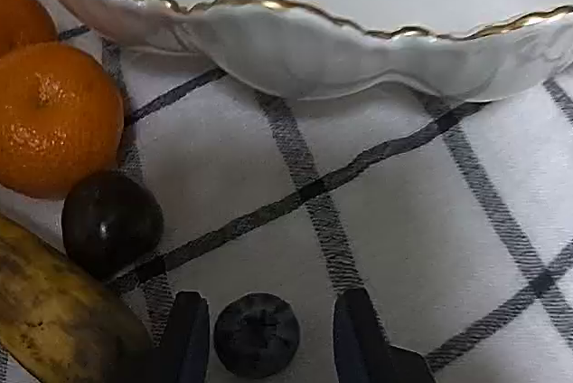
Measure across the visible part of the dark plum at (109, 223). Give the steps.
Physical size ≈ 2.7 cm
Opposite edges: (83, 179), (134, 264)
Size in pixels = √((134 − 83)² + (264 − 179)²) = 99 px
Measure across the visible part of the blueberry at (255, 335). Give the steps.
Physical size ≈ 2.1 cm
Opposite edges: (237, 298), (275, 374)
Size in pixels = √((275 − 237)² + (374 − 298)²) = 85 px
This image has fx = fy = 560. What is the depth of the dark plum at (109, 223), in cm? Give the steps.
Depth = focal length × physical size ÷ size in pixels = 560 × 2.7 ÷ 99 = 15.3 cm
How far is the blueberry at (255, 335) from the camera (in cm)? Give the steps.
Depth = focal length × physical size ÷ size in pixels = 560 × 2.1 ÷ 85 = 13.8 cm
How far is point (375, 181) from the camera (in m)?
0.167
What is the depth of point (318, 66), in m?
0.128
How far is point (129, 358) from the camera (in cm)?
11.6
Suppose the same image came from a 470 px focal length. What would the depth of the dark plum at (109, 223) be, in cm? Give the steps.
Depth = focal length × physical size ÷ size in pixels = 470 × 2.7 ÷ 99 = 12.8 cm
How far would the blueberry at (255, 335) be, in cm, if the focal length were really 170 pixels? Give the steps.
Depth = focal length × physical size ÷ size in pixels = 170 × 2.1 ÷ 85 = 4.2 cm
